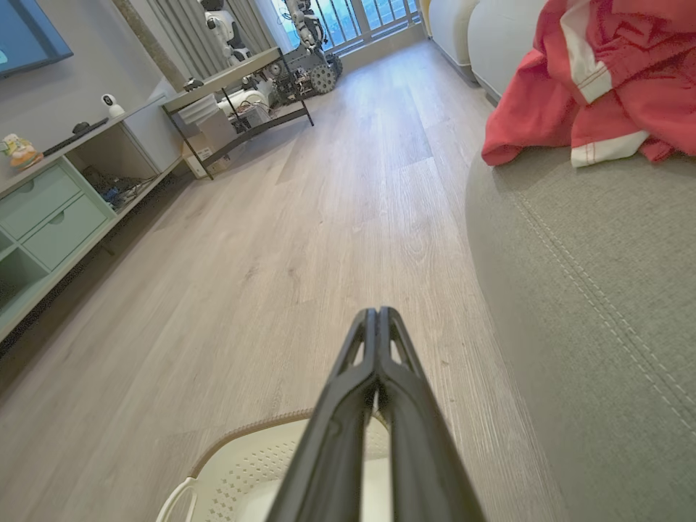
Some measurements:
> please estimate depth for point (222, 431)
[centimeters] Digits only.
74
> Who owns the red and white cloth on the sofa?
Can't tell from the photo.
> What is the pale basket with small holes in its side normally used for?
It is normally used for holding or carrying things such as laundry.
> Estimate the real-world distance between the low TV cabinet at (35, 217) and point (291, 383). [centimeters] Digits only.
135
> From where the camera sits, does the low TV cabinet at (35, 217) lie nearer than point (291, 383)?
no
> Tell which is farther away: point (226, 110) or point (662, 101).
point (226, 110)
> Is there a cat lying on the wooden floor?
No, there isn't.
